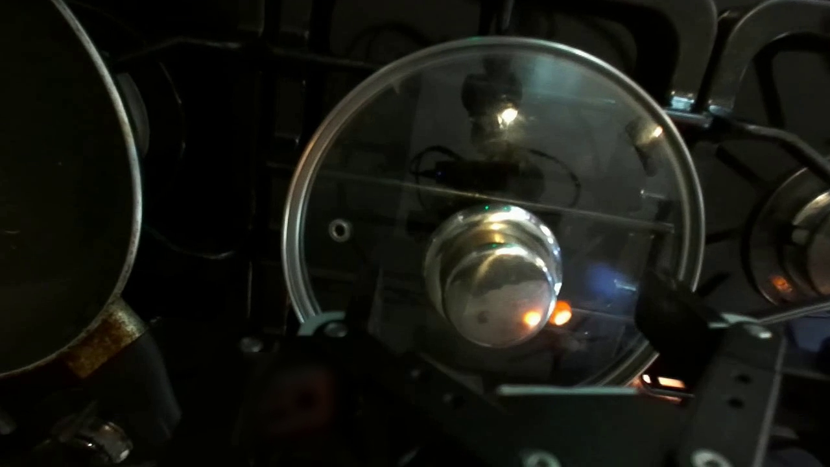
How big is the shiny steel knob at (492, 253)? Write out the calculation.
True span ~ 6.1 cm
Opposite edges: (492, 204), (492, 346)
Span in pixels = 346 - 204 = 142 px
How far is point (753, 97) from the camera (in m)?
0.247
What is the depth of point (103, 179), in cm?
22.1
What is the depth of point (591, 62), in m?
0.192
